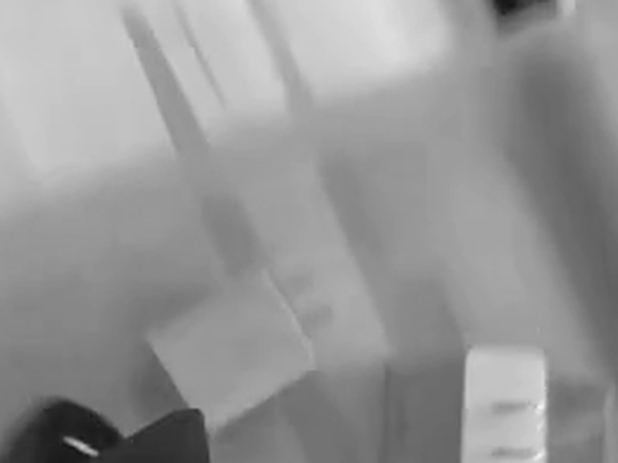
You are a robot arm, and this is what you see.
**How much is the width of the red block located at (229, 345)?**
0.039 m

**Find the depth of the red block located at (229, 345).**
0.209 m

